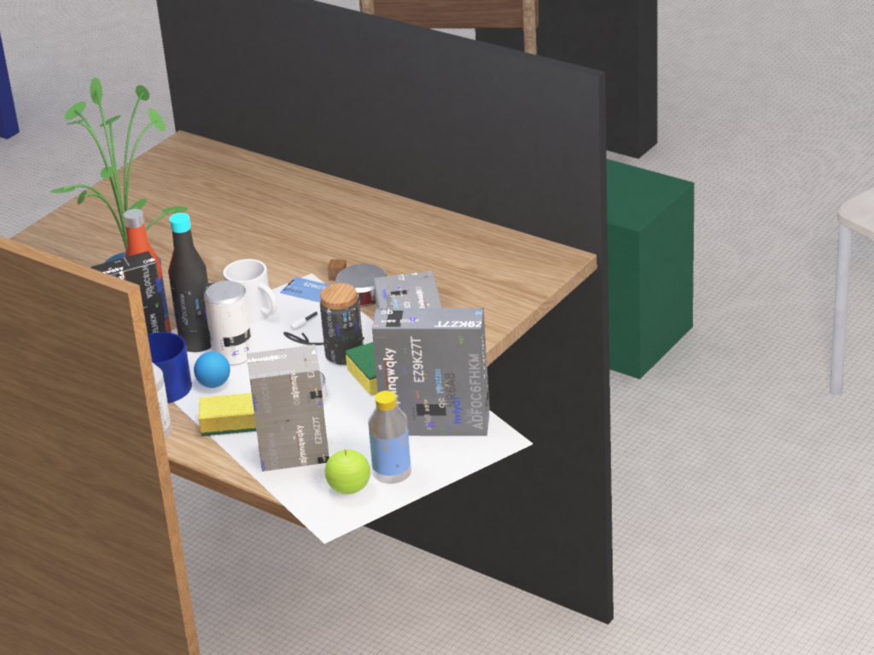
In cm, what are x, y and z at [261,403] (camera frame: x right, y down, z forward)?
(-25.1, 10.9, 293.7)

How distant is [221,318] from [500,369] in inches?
27.89

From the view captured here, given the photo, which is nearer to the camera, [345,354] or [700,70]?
[345,354]

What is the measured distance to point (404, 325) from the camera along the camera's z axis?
295.3cm

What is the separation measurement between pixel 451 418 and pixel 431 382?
70mm

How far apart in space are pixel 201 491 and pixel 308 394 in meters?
1.435

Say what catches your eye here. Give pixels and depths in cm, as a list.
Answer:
- mug (253, 286): 329.9 cm
- block (335, 268): 341.6 cm

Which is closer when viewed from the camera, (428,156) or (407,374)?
(407,374)

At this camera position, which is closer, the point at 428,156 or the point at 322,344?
the point at 322,344

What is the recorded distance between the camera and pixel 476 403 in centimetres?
301.0

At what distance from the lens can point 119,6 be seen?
640.3 centimetres

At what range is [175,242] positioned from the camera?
3183mm

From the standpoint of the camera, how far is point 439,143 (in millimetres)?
3535

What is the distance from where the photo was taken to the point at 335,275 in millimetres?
3424

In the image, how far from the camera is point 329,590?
13.221 feet

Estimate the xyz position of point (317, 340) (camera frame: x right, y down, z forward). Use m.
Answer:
(-0.192, 0.021, 3.282)

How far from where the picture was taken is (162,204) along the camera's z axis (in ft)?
12.077

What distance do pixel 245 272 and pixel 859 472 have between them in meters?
1.529
